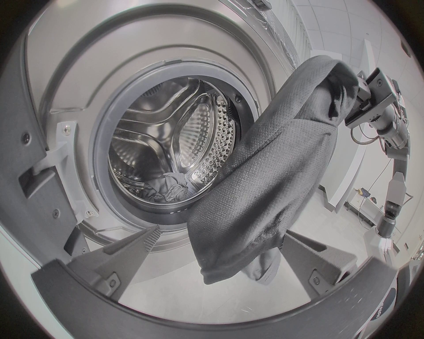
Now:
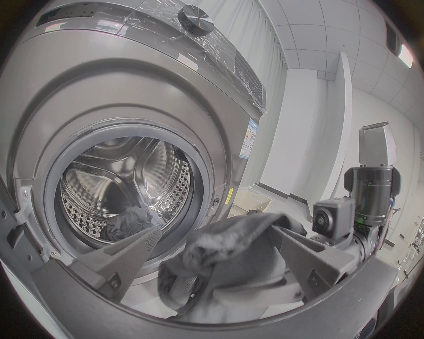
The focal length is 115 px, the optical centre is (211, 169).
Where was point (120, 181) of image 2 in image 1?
[157, 146]
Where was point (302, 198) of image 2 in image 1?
[321, 185]
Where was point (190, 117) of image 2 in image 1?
[253, 75]
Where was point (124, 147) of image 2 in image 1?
[162, 112]
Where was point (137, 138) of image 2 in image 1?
[176, 104]
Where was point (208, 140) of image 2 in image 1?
[263, 99]
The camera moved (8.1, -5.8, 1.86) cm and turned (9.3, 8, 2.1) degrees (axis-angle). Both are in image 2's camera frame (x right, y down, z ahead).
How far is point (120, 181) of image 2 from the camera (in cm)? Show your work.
Same point in image 1: (157, 146)
Lens distortion: too large to triangulate
Depth ~ 37.2 cm
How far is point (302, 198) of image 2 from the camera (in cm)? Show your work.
Same point in image 1: (321, 185)
Lens distortion: too large to triangulate
Depth ~ 191.8 cm
